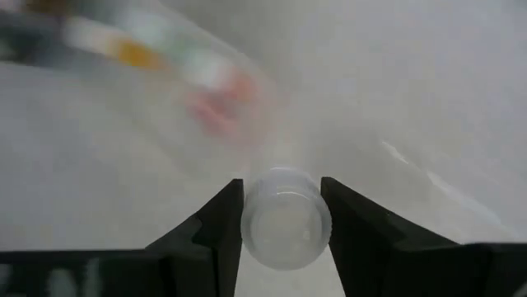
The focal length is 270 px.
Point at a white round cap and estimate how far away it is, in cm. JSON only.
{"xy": [286, 229], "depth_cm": 8.8}
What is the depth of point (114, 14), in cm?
27.4
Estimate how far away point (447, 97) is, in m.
0.183
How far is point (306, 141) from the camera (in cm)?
21.2
